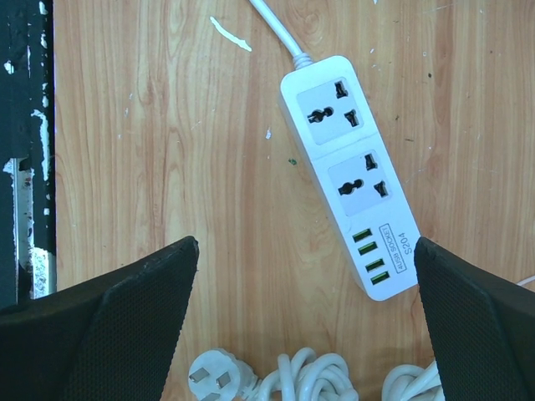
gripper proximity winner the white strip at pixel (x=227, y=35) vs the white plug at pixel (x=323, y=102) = white plug
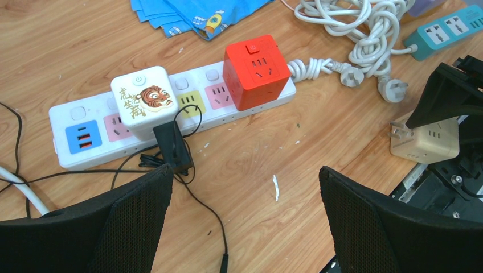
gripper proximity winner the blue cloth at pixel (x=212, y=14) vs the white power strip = white power strip
